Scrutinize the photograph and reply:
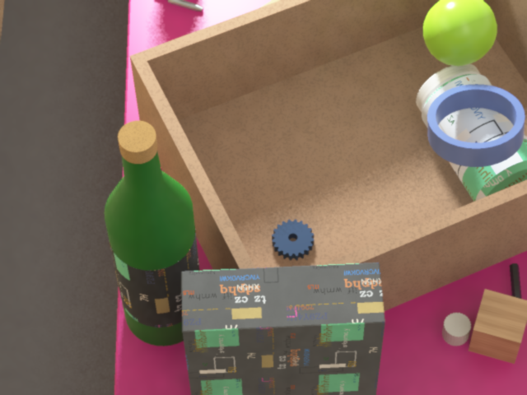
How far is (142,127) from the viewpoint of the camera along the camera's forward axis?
1.165m

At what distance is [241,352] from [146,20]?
507 mm

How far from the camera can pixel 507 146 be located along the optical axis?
4.495 ft

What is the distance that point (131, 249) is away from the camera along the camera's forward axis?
48.97 inches

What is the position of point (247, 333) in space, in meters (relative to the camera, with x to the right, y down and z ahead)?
(-0.013, 0.111, 1.196)

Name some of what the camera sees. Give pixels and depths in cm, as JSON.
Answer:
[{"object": "block", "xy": [499, 326], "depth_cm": 135.4}]

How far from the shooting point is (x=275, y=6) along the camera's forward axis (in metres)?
1.457

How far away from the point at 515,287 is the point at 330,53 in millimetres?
324

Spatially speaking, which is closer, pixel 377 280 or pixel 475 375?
pixel 377 280

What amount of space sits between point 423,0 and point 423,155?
17.1 cm

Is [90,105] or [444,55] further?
[90,105]

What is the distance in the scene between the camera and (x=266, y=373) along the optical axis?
49.72 inches

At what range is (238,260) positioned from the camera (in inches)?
51.48

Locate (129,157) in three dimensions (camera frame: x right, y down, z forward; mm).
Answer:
(-106, -32, 1162)

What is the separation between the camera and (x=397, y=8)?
5.052 feet

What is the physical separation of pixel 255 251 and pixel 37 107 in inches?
50.51

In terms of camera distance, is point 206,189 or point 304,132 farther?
point 304,132

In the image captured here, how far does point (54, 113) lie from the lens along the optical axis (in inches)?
103.92
